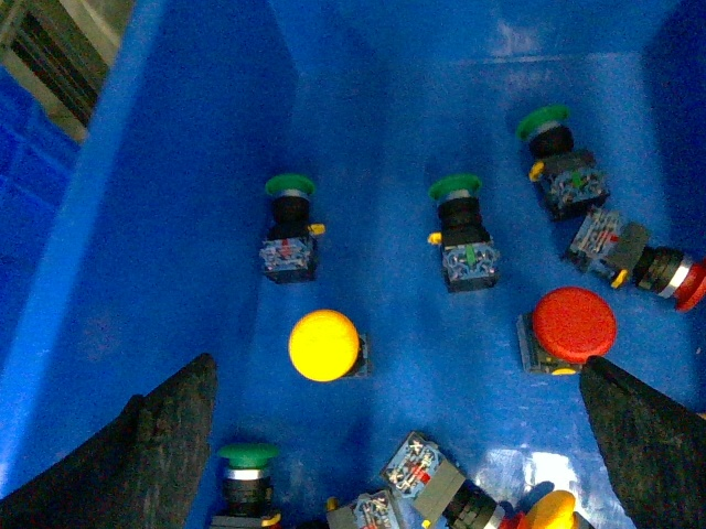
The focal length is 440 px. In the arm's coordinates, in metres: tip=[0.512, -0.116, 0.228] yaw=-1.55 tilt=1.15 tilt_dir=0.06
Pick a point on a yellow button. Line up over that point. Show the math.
Yellow button: at (325, 345)
Going straight down, the gripper lands at: (394, 491)
Error right in the image ≈ -0.032 m
Error up in the image ≈ 0.060 m
Image right, in the arm's axes = (cos(yaw), sin(yaw)) = (cos(-1.55), sin(-1.55)) = (0.021, -1.000)
Image up, in the arm's axes = (-sin(yaw), cos(yaw)) = (1.000, 0.021)
Move = error right · image right + error up · image up = -0.032 · (0.021, -1.000) + 0.060 · (1.000, 0.021) = (0.059, 0.033) m
Target = tip + move = (0.512, -0.116) + (0.059, 0.033) = (0.571, -0.083) m
Distance to move = √(0.059² + 0.033²) = 0.068 m
Lined up already (within 0.02 m)? 0.068 ≥ 0.02, so no
